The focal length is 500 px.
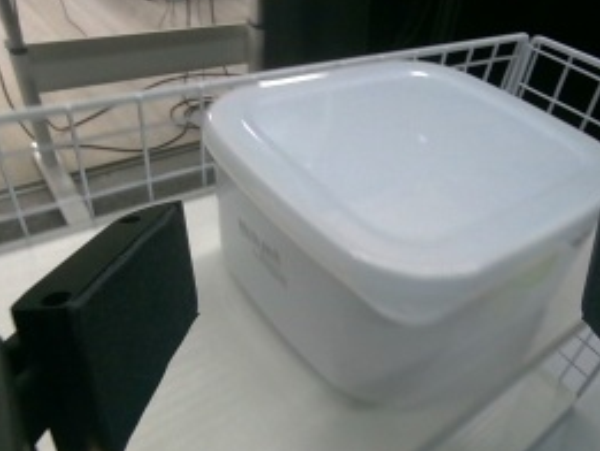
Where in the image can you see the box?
(410,212)

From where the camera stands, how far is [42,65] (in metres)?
1.48

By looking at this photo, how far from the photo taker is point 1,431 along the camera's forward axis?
2.17 inches

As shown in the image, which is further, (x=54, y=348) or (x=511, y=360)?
(x=511, y=360)

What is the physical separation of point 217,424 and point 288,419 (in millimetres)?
21

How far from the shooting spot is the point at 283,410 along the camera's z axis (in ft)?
0.51

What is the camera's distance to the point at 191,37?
1646 millimetres

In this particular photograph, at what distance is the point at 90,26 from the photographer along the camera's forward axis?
7.856ft

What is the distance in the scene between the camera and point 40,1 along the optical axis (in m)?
2.59

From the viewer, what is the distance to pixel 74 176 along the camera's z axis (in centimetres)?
166.2

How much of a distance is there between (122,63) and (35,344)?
1.68m

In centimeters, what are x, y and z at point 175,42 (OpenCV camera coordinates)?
(-38.2, -57.1, 163.6)

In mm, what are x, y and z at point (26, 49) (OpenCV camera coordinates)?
(-721, -467, 1431)

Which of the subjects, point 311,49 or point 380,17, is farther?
point 311,49

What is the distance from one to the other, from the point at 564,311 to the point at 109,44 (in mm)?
1605

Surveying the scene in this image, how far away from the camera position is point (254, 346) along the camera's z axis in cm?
17.5

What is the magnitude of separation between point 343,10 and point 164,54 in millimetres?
601
